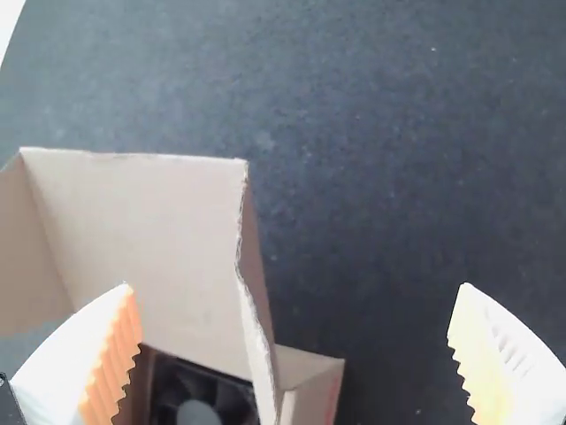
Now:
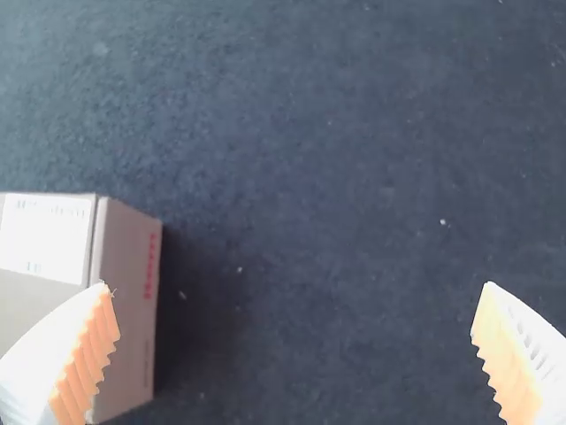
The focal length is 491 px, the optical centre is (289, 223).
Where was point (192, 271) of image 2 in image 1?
[370, 407]
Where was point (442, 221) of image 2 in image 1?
out of view
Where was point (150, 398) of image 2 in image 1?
out of view
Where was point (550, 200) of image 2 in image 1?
out of view
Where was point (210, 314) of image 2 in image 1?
out of view
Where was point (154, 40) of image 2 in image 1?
[330, 140]
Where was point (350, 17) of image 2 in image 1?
[548, 137]
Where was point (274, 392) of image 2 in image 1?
out of view
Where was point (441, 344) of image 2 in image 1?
out of view
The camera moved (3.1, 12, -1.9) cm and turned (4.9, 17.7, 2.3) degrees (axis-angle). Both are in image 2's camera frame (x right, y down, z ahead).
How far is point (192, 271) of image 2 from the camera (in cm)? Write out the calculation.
Match in image 1: (370, 407)
Lens distortion: too large to triangulate
Estimated depth ≈ 32.0 cm
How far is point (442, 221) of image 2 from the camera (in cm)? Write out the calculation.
Match in image 1: out of view, so can't triangulate
Estimated depth ≈ 30.6 cm
